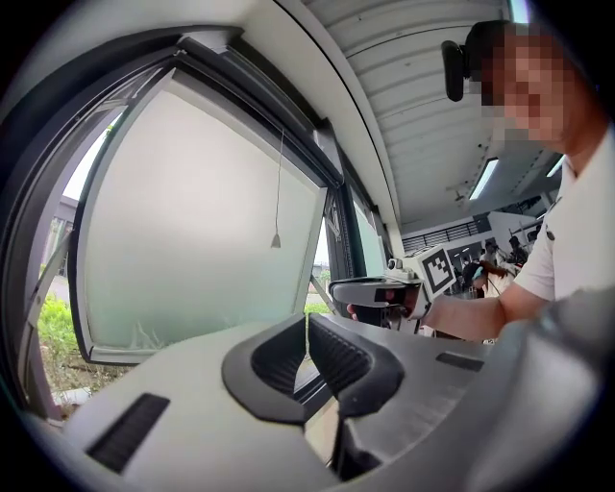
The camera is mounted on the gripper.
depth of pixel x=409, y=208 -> Roughly 279.4 cm.
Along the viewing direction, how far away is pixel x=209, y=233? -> Roughly 36.7 cm.
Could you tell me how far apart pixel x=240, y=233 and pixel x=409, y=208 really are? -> Roughly 353.2 cm.
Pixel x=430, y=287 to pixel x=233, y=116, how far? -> Roughly 63.3 cm.
